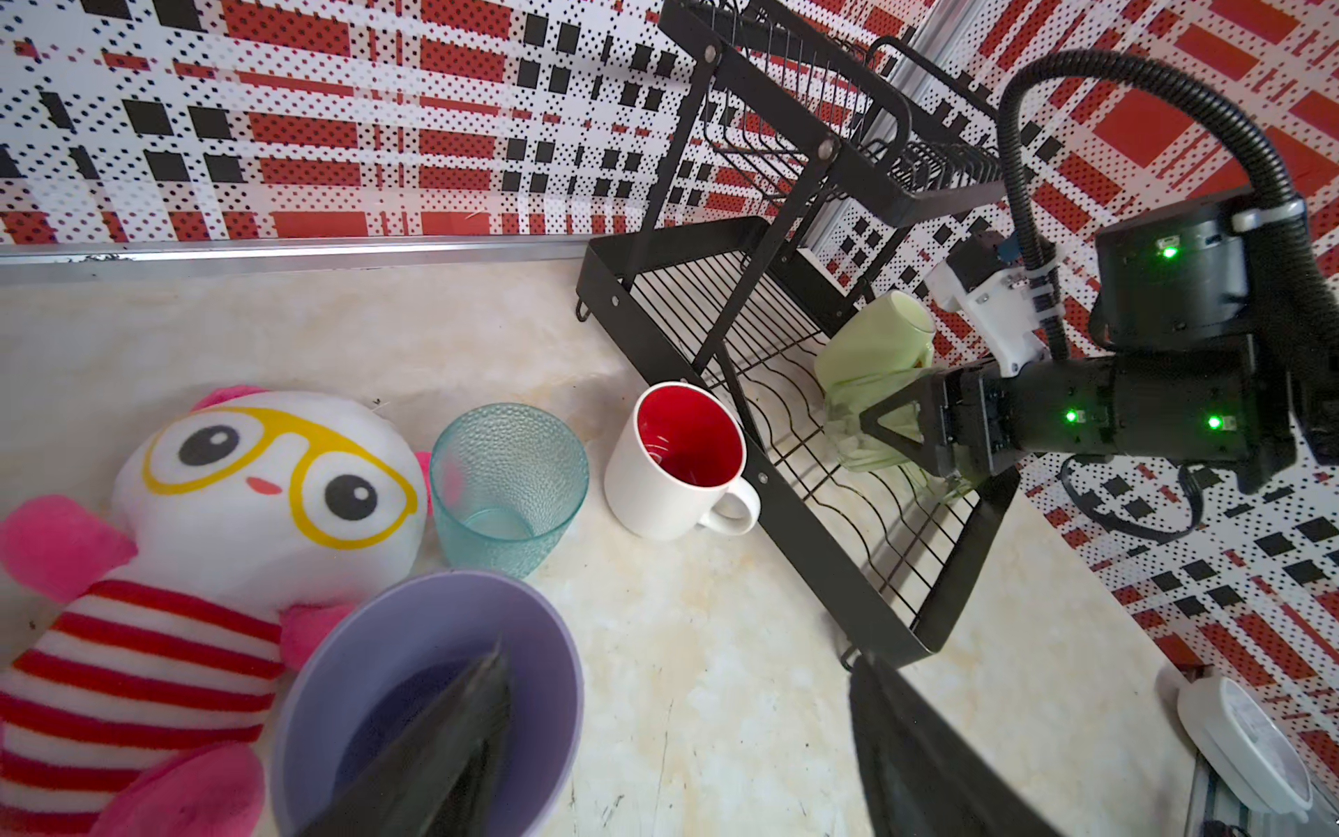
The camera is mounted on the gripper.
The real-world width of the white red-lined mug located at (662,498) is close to 10cm.
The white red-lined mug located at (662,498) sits 31cm from the camera.
